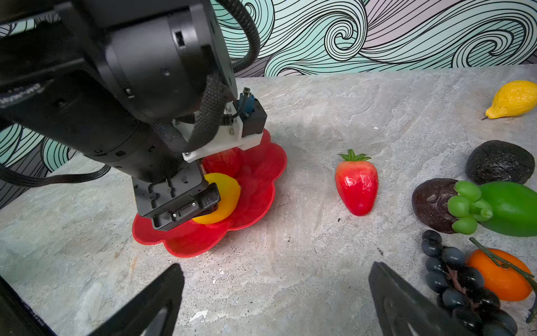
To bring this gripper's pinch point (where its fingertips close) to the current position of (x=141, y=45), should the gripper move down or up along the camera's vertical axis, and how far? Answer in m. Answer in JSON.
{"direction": "up", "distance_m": 0.105}

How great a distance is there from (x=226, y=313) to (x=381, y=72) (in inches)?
24.15

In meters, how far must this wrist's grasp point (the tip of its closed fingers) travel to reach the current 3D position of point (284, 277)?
0.161

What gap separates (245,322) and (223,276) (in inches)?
2.26

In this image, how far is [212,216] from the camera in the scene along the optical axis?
0.265m

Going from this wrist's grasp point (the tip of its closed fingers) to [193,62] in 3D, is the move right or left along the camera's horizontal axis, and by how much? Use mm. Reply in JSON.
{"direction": "left", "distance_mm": 42}

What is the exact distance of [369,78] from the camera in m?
0.517

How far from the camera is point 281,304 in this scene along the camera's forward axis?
0.711ft

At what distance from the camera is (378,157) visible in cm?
32.9

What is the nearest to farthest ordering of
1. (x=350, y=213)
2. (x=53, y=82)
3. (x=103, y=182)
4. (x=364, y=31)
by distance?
(x=53, y=82), (x=350, y=213), (x=103, y=182), (x=364, y=31)

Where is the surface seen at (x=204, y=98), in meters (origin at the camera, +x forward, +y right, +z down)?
(0.104, -0.039, -0.035)

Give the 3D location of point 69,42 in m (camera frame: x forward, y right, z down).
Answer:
(0.091, -0.100, -0.055)

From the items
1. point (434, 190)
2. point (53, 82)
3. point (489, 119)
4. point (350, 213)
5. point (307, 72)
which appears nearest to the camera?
point (53, 82)

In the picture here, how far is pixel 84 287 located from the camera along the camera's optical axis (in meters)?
0.279

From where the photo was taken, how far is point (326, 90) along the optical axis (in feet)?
1.705

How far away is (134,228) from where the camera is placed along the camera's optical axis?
265 millimetres

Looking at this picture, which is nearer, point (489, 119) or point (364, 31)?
point (489, 119)

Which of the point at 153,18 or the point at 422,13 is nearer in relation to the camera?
the point at 153,18

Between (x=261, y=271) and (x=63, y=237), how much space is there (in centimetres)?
39.3

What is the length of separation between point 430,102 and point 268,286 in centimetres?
45.9

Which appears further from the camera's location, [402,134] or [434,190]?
[402,134]

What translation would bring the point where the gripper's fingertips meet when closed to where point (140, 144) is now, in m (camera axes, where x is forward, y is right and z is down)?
(0.045, -0.100, -0.065)

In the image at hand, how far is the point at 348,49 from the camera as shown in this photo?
0.556 meters

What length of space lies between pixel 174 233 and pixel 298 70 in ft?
1.937

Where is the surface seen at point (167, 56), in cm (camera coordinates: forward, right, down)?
(9.4, -5.4, -5.1)

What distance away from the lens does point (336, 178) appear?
277 millimetres

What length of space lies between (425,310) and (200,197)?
18.9 centimetres
